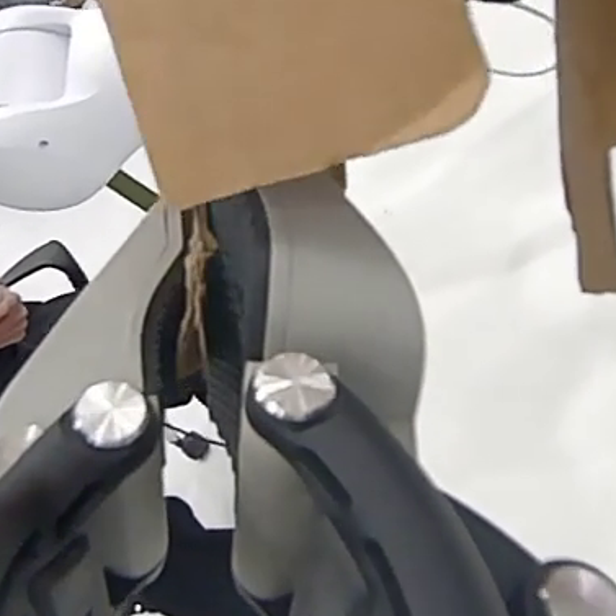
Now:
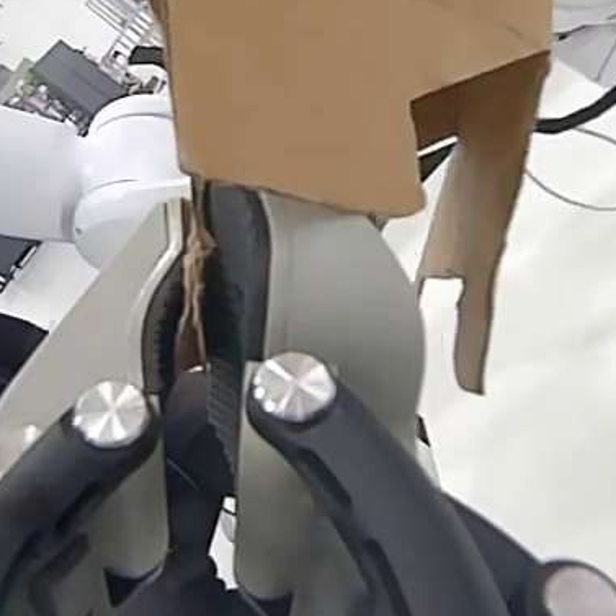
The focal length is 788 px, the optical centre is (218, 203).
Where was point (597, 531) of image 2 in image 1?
[513, 467]
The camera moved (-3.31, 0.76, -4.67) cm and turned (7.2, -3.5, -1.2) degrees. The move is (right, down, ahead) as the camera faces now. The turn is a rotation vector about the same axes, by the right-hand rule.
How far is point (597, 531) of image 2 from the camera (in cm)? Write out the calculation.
Match in image 1: (513, 467)
Lens distortion: too large to triangulate
Depth by eye ≈ 38.8 cm
